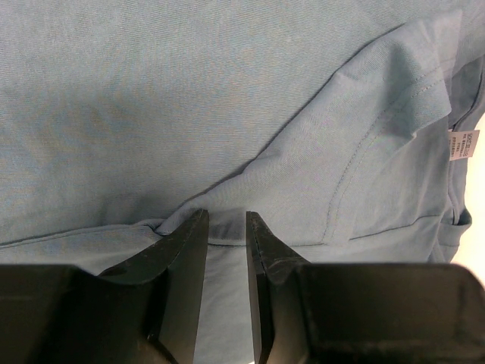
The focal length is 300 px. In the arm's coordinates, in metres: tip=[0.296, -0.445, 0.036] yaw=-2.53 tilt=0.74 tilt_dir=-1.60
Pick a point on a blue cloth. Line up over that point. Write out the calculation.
Blue cloth: at (305, 114)
Where the gripper would land: (217, 211)
Error right in the image: about 0.052 m
Error up in the image: about 0.049 m
Image right, in the arm's axes = (cos(yaw), sin(yaw)) = (cos(-2.53), sin(-2.53)) = (-0.819, -0.574)
Image up, in the arm's axes = (-sin(yaw), cos(yaw)) = (0.574, -0.819)
Move = error right * image right + error up * image up = 0.052 * (-0.819, -0.574) + 0.049 * (0.574, -0.819) = (-0.014, -0.070) m
Target = tip + move = (0.296, -0.445) + (-0.014, -0.070) = (0.282, -0.515) m
Length of the move = sqrt((-0.014)^2 + (-0.070)^2) = 0.071 m
Lined up before the move (within 0.02 m)? 0.071 >= 0.02, so no
